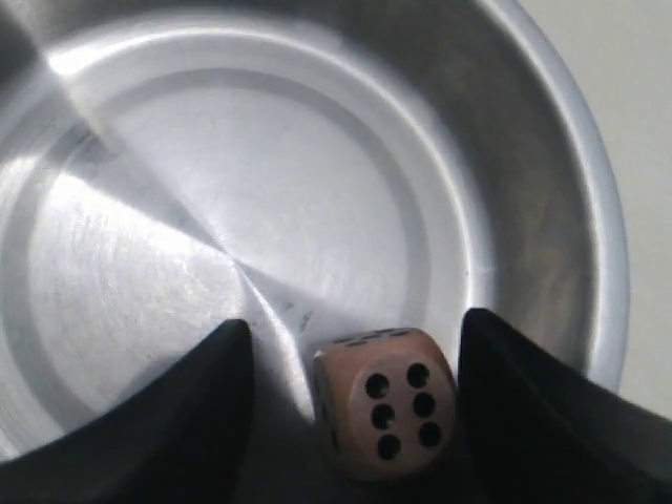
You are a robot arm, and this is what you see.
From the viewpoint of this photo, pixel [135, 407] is 7.9 centimetres away.
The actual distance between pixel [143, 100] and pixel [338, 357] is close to 9.3 centimetres.
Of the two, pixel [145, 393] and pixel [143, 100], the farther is pixel [143, 100].
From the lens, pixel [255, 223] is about 14.9 centimetres away.
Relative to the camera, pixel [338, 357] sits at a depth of 11.9 centimetres.
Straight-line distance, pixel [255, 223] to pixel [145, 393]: 7.2 centimetres.
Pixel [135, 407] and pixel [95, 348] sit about 6.4 centimetres from each other.
